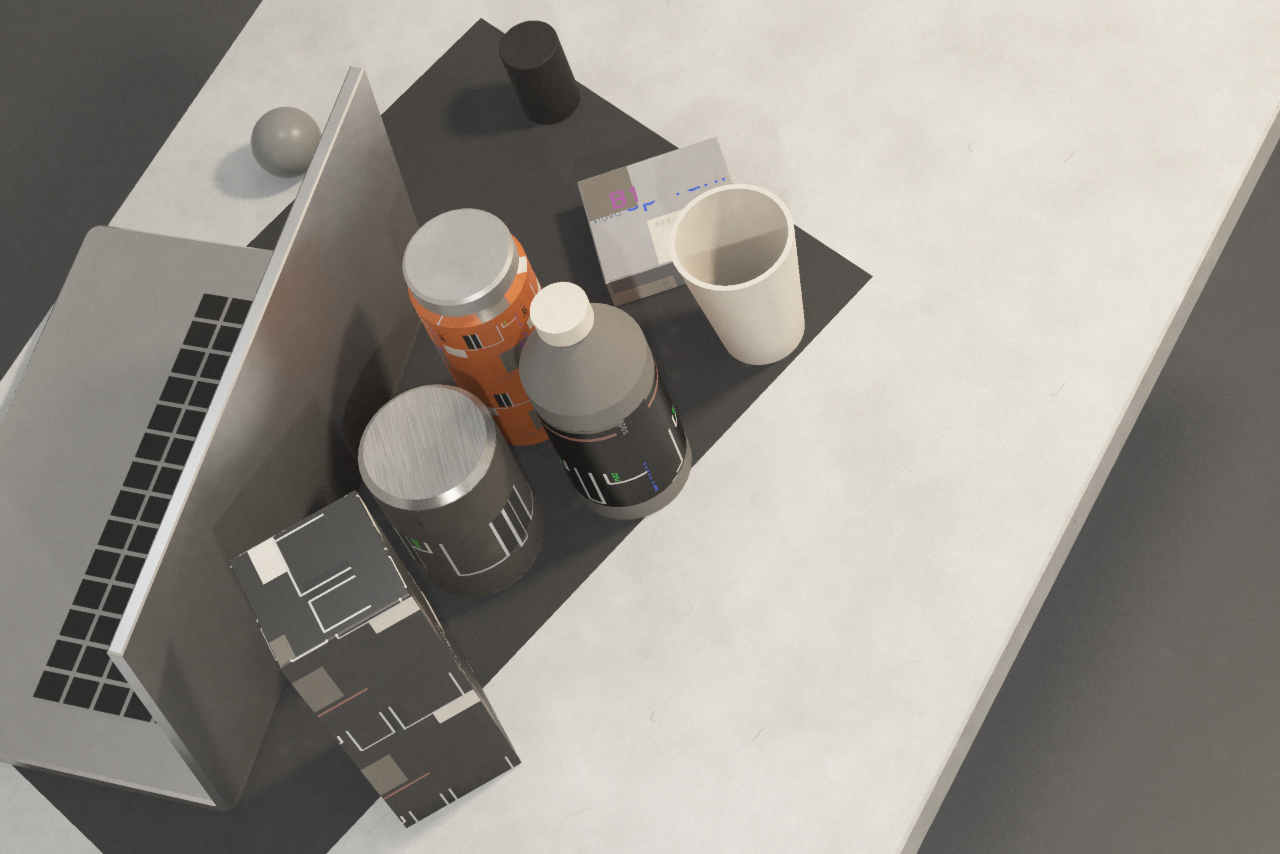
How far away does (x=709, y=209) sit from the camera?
4.854ft

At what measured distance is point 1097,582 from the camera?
210.4cm

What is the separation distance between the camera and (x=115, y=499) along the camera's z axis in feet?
5.116

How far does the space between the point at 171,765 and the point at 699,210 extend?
16.12 inches

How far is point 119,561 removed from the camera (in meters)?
1.538

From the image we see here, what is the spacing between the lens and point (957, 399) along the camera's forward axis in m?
1.486

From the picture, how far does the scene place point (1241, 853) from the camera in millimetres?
1976

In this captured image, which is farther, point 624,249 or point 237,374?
point 624,249

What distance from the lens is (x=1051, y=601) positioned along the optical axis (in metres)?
2.105

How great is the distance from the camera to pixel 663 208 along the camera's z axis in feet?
5.111

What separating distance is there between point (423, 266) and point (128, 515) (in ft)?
0.847

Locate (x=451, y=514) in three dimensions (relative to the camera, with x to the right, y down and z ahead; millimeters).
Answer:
(-97, 45, 1408)

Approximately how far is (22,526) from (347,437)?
0.680 ft

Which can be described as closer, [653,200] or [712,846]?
[712,846]

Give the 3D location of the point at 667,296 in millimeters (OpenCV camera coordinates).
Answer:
(16, -74, 1559)

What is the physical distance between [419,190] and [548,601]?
29.3cm

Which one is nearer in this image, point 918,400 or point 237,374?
point 237,374
